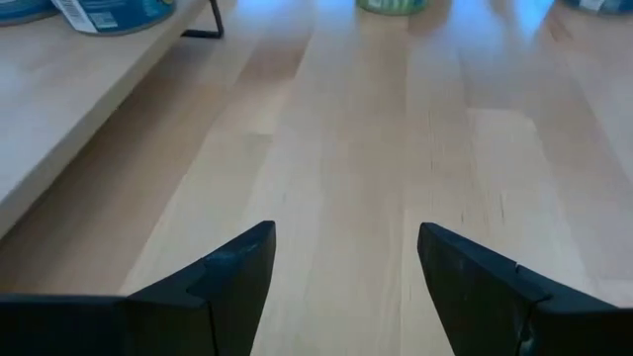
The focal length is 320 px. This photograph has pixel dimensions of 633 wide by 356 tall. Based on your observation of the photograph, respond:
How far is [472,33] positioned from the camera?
0.971ft

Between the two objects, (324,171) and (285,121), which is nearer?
(324,171)

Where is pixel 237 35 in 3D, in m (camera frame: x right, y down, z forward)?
(-0.076, -0.139, 0.301)

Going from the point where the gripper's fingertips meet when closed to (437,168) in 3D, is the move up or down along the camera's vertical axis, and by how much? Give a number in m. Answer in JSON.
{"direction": "up", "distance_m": 0.028}

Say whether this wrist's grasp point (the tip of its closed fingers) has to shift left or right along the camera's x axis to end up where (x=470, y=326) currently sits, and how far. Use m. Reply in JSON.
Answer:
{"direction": "right", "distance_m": 0.027}

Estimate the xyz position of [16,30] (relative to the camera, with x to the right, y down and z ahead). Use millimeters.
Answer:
(-220, -110, 231)

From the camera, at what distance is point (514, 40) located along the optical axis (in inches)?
11.36

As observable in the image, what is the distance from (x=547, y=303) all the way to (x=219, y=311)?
61mm

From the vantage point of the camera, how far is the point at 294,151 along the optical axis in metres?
0.210

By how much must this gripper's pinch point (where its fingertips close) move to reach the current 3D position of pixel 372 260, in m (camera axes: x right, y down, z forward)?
(0.017, 0.021, 0.054)

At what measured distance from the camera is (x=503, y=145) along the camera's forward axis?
0.209m

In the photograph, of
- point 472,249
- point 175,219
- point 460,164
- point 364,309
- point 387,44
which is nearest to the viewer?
point 472,249

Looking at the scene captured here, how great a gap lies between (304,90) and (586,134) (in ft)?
0.652

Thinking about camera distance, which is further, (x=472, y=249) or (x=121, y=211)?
(x=121, y=211)

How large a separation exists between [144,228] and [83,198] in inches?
1.91

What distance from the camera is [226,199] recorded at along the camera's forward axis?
188 mm

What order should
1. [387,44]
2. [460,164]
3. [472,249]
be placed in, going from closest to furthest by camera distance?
[472,249] < [460,164] < [387,44]

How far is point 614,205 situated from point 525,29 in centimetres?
19.9

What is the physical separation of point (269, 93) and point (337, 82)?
5.4cm

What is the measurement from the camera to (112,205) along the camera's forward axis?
18.6cm

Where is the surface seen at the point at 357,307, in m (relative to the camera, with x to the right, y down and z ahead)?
(0.018, 0.058, 0.150)

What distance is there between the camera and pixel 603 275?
15.6 cm

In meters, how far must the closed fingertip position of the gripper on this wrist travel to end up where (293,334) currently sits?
0.063

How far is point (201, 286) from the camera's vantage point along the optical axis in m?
0.063

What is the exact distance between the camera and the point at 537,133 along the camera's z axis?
0.707ft

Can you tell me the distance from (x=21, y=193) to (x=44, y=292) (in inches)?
2.01

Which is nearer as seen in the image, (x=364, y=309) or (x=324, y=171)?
(x=364, y=309)
